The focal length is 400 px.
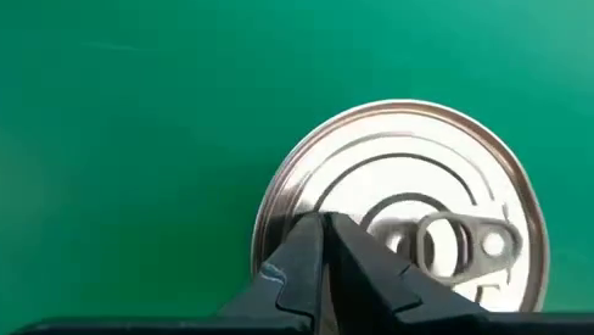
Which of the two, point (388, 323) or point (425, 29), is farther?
point (425, 29)

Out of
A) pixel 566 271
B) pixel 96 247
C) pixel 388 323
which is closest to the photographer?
pixel 388 323

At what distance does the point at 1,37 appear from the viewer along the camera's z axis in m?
0.131

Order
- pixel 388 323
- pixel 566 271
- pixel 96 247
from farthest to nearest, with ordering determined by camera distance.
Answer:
pixel 566 271 > pixel 96 247 > pixel 388 323

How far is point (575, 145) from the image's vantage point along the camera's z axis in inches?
6.29

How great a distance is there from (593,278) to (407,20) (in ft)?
0.416

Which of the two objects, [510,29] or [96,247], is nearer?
[96,247]

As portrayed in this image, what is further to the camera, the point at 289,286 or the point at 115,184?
the point at 115,184

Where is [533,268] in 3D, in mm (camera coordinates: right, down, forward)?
(87, 37, 146)

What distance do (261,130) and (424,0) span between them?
0.267 ft

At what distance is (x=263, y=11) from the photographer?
0.475 ft

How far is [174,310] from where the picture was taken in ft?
0.448

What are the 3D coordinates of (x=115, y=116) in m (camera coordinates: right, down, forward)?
(-0.063, -0.018, 0.136)

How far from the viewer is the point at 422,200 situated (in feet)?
0.449

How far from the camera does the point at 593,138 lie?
161 mm

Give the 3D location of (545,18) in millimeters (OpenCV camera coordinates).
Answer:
(101, -61, 162)

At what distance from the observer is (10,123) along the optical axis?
0.430 ft

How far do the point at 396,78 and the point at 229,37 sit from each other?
64 millimetres

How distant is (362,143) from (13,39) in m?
0.123

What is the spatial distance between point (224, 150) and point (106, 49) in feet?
0.175

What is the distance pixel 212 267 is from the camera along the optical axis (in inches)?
5.47

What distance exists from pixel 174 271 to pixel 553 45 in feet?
0.563

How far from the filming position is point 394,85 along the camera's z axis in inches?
5.90
